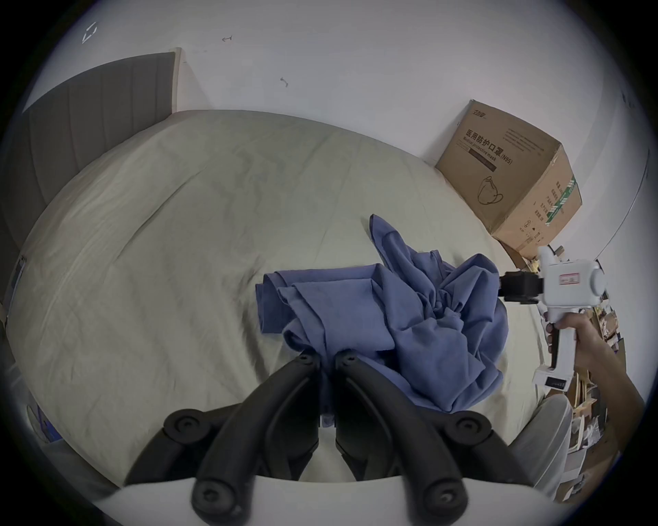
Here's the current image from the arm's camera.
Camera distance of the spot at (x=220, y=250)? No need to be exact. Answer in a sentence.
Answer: The z-distance from the camera to the spot at (x=220, y=250) is 21 centimetres.
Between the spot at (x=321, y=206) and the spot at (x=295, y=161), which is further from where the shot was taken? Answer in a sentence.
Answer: Comparing how far the spot at (x=295, y=161) and the spot at (x=321, y=206) are from the camera, the farther is the spot at (x=295, y=161).
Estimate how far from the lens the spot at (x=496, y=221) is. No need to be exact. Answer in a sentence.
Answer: The camera depth at the spot at (x=496, y=221) is 56 centimetres.
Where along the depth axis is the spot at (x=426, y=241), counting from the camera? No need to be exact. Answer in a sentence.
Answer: In this image, the depth of the spot at (x=426, y=241) is roughly 36 centimetres.
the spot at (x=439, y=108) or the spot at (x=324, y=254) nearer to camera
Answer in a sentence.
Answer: Weighing the spot at (x=439, y=108) against the spot at (x=324, y=254) for camera distance, the nearer is the spot at (x=324, y=254).
